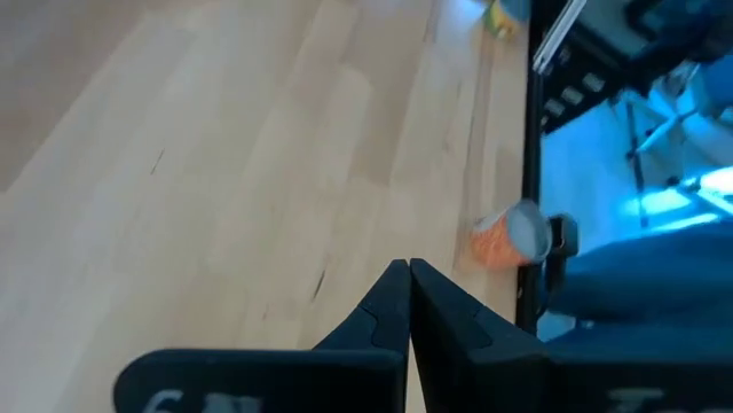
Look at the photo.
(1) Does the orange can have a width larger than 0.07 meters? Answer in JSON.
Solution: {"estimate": true}
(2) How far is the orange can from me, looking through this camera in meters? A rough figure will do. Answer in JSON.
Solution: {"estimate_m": 0.39}
